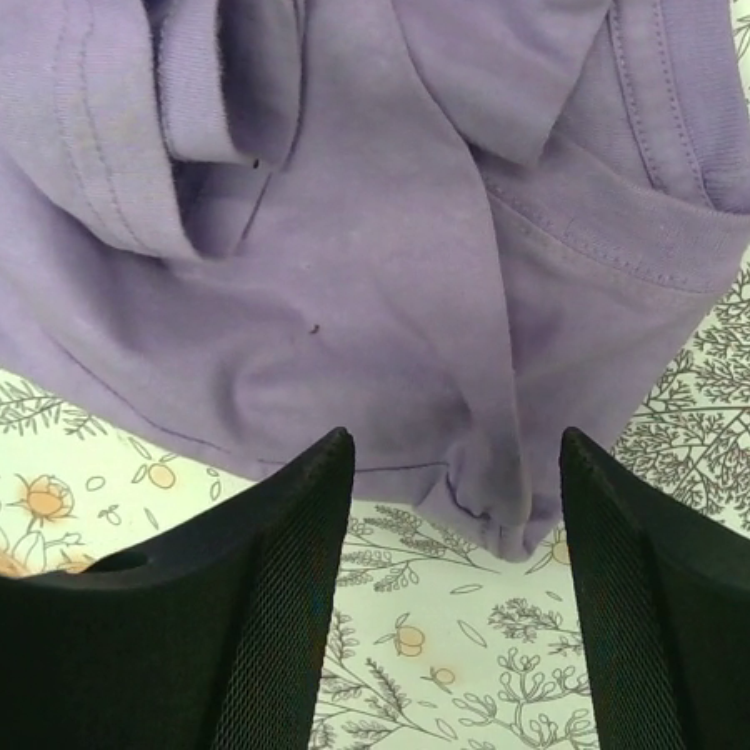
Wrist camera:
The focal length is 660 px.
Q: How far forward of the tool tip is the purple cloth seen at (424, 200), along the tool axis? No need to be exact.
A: About 0.04 metres
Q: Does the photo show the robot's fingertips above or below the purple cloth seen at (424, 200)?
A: Below
